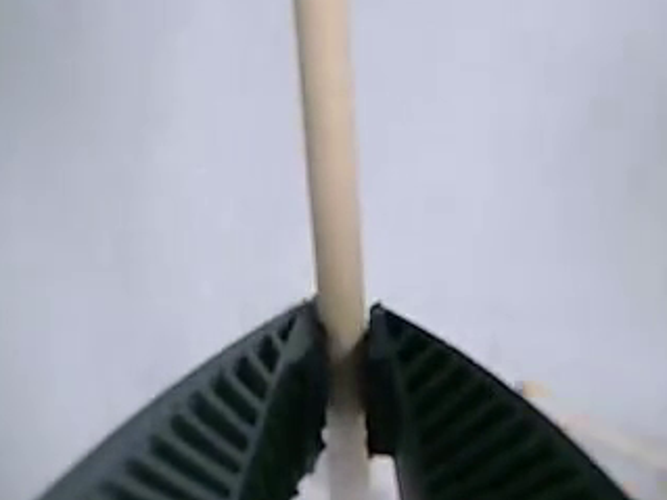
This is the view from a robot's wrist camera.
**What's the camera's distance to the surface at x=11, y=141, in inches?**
10.8 inches.

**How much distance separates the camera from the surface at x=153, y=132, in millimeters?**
270 millimeters.

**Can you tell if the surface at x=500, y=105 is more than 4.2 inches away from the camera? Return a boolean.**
True

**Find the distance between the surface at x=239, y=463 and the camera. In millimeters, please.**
102 millimeters.

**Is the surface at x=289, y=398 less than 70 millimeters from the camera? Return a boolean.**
False

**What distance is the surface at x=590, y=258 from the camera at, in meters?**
0.261 meters.

